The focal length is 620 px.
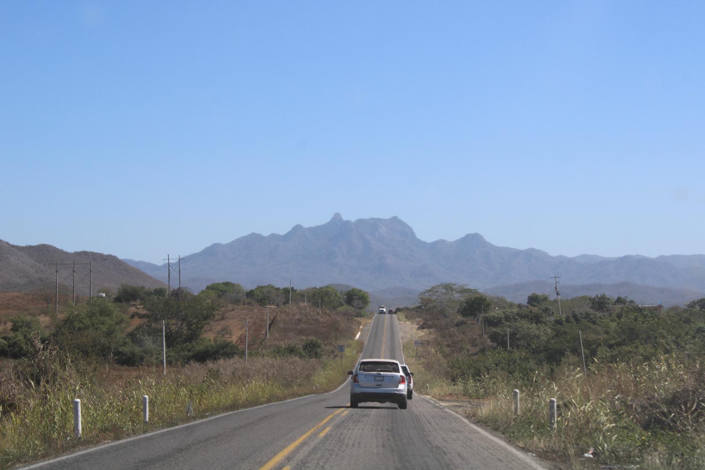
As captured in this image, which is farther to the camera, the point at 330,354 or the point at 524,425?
the point at 330,354

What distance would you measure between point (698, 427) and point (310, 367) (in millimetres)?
41749

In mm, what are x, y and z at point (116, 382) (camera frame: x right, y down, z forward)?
(-7624, 4785, 20219)

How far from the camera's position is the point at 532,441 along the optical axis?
12383mm

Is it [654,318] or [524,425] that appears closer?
[524,425]

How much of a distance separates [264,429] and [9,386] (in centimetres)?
613

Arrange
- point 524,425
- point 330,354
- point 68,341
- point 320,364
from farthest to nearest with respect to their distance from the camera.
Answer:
point 330,354 → point 320,364 → point 68,341 → point 524,425

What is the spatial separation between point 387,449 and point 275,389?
21512 millimetres

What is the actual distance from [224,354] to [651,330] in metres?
42.0

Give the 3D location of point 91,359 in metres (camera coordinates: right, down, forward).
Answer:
(-7.89, 3.77, 18.88)

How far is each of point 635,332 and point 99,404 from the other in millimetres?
37908

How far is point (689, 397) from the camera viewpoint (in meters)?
12.9

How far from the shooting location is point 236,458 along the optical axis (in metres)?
9.91

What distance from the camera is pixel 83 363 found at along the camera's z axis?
17.5 m

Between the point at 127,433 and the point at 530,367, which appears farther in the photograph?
the point at 530,367

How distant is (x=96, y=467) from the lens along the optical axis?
30.5 ft

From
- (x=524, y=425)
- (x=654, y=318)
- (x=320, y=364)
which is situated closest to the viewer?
(x=524, y=425)

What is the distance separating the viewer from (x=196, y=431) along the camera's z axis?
1359 centimetres

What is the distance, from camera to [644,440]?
11203 mm

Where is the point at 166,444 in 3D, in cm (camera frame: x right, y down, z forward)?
(-346, 388, 1159)

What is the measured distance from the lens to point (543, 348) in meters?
57.1

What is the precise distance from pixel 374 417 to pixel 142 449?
7765mm

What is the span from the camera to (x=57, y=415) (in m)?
13.6
